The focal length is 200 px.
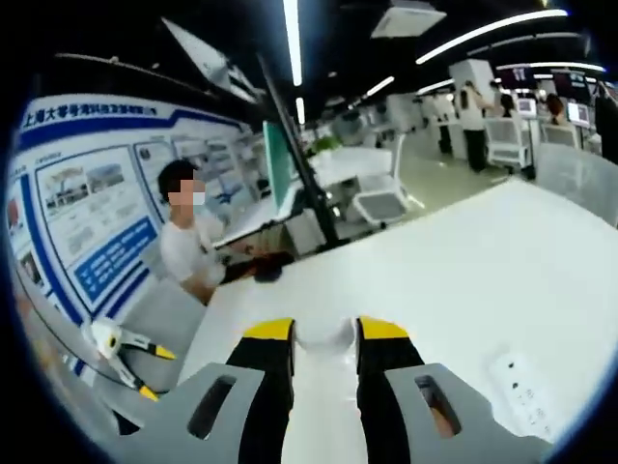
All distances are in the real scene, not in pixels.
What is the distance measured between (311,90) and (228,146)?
2222 millimetres

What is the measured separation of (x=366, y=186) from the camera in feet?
5.78

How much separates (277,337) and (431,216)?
0.59m

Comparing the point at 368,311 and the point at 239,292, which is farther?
the point at 239,292

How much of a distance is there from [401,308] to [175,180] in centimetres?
90.6

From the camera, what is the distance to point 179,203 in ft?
2.44

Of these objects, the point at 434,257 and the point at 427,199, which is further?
the point at 427,199

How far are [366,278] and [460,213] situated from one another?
0.35 m

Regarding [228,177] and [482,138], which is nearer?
[482,138]

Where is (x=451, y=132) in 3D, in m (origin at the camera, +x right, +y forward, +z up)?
(2.363, 2.882, 1.673)

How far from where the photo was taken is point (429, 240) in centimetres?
46.0

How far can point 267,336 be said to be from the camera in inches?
3.31

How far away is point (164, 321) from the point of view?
1.236 feet

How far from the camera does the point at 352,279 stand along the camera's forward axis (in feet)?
1.45

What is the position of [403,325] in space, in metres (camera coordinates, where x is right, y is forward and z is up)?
(0.136, 0.290, -0.165)

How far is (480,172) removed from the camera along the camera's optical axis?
2.37m

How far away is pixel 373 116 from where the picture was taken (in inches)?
152.00

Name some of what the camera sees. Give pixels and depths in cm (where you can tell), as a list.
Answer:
- seated person (187, 253): 80.4 cm
- white power socket (521, 382)
